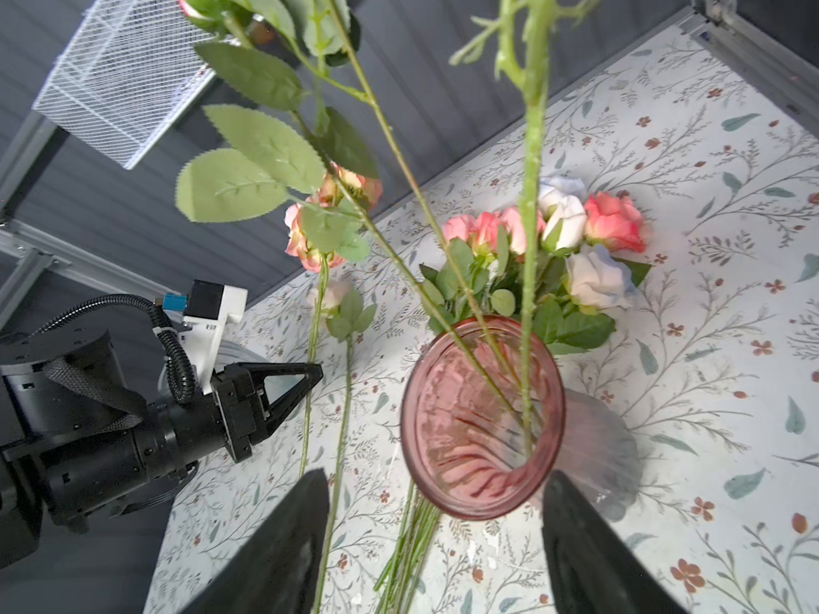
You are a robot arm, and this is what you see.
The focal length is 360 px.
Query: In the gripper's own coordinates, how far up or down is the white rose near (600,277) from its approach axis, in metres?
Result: 0.062 down
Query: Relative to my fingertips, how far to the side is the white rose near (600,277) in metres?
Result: 0.165 to the right
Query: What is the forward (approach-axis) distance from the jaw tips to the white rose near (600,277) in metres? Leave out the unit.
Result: 0.252
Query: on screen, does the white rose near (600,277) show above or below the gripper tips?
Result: above
